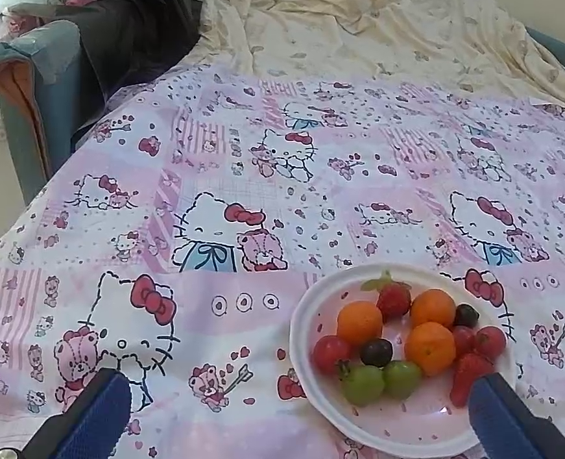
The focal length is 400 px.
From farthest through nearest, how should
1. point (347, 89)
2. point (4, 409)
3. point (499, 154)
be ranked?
point (347, 89), point (499, 154), point (4, 409)

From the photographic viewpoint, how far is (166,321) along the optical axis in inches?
12.08

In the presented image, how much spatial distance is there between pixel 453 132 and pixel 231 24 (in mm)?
842

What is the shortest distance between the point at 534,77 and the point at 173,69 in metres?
1.082

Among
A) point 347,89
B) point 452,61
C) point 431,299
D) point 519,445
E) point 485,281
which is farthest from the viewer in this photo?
point 452,61

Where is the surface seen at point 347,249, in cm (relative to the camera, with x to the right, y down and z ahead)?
(6.6, 2.0, 40.6)

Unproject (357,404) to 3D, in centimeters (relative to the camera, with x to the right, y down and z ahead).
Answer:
(5.7, 13.4, 28.2)

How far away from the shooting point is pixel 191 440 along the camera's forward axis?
0.767ft

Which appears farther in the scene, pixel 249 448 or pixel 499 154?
pixel 499 154

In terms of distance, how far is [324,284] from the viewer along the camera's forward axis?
353 mm

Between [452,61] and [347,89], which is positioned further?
[452,61]

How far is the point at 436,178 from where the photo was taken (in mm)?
532

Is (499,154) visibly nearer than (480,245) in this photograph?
No

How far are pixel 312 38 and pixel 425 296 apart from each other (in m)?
1.064

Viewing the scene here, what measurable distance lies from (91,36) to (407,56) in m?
0.950

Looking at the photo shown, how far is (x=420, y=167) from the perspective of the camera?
21.86 inches

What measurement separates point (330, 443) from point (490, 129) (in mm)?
704

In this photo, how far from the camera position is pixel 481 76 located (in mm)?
1067

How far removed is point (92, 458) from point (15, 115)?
0.487m

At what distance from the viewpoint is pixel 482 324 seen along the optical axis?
0.335 metres

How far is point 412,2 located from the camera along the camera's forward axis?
4.158 feet

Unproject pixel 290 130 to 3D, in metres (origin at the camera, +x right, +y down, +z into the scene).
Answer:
(0.012, -0.155, 0.613)

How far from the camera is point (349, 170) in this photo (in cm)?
53.8
